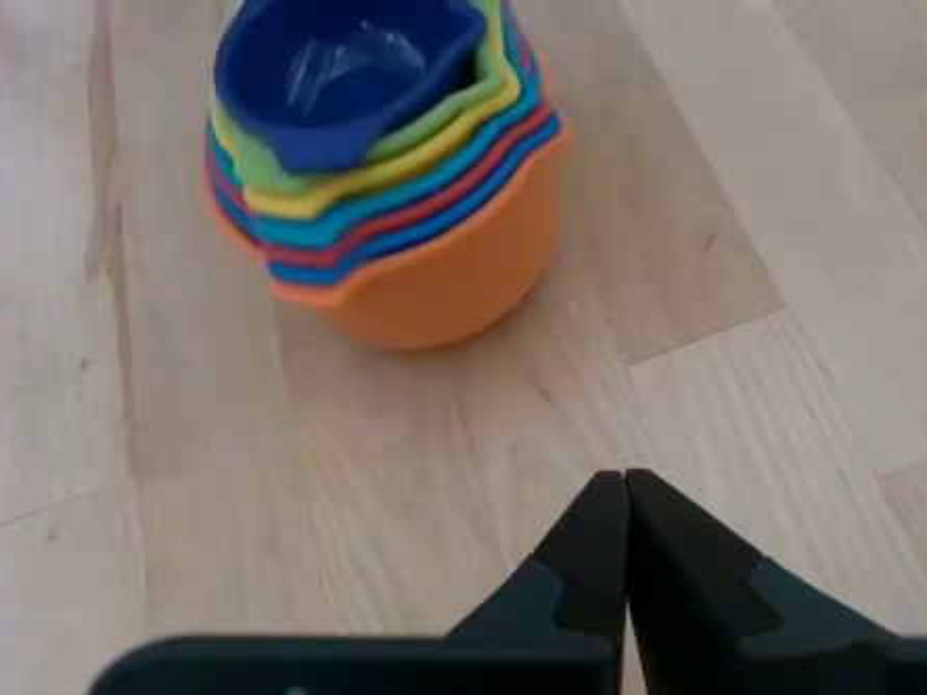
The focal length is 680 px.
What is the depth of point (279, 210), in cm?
13.6
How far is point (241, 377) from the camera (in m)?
0.20
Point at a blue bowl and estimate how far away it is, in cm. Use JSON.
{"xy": [333, 65], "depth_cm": 15.6}
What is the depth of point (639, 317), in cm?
18.8
